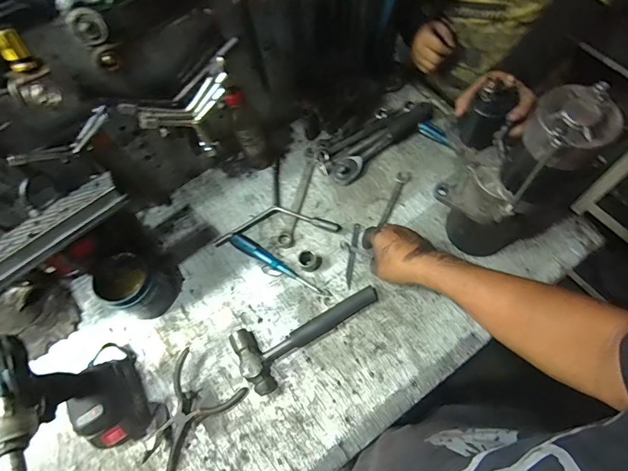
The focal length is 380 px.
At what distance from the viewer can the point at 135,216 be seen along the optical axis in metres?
0.761

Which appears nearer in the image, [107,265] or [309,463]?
[309,463]

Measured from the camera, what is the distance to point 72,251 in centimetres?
60.2

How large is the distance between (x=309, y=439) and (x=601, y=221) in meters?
1.171

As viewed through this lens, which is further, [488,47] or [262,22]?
[488,47]

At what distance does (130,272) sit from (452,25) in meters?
0.737

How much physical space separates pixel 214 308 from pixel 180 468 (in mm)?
240

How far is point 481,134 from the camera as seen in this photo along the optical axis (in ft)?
1.663

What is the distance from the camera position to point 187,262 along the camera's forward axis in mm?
712

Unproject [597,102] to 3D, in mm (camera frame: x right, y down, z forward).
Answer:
(285, -134, 365)

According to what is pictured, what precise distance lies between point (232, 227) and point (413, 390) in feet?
1.409

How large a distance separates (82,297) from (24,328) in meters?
0.097

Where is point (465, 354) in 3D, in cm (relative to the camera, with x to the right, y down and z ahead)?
(24.6, 19.1, 59.9)

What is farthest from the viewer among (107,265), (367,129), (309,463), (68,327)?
(367,129)

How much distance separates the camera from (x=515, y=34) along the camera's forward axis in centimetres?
68.8

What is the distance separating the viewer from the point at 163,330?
26.23 inches

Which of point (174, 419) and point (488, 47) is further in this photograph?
point (488, 47)

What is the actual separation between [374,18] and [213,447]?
78.1 centimetres

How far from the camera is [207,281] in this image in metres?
0.691

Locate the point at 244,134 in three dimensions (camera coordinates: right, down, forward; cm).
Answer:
(-12.0, -17.7, 67.6)

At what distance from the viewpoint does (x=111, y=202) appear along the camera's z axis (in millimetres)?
489

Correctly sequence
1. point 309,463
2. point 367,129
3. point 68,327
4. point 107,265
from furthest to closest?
1. point 367,129
2. point 68,327
3. point 107,265
4. point 309,463

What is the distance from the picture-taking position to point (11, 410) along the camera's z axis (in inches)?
16.28
